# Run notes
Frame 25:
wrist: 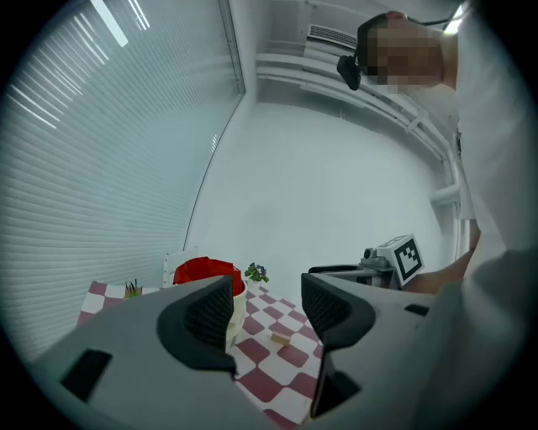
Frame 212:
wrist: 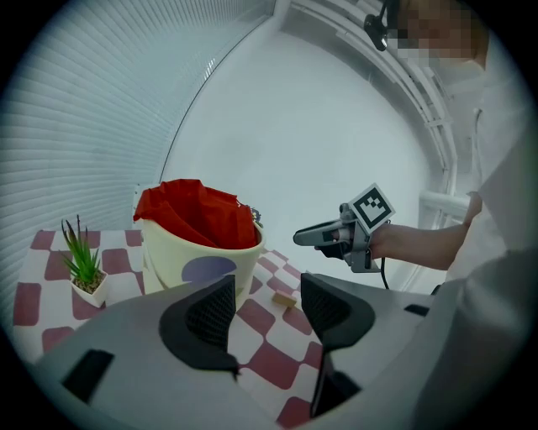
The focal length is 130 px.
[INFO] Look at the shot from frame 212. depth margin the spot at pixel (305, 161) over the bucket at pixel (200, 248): 0.677 meters
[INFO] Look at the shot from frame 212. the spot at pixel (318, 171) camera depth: 0.773 meters
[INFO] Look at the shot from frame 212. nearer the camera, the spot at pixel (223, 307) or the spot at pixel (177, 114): The spot at pixel (223, 307)
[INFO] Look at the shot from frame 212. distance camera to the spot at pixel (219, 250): 0.110 meters
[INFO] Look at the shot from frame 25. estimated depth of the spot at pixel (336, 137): 1.185 meters
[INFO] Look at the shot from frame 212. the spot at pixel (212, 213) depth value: 0.227 meters
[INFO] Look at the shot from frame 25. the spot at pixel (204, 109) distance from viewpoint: 0.615 meters
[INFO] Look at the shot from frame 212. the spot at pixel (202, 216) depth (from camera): 0.219 meters
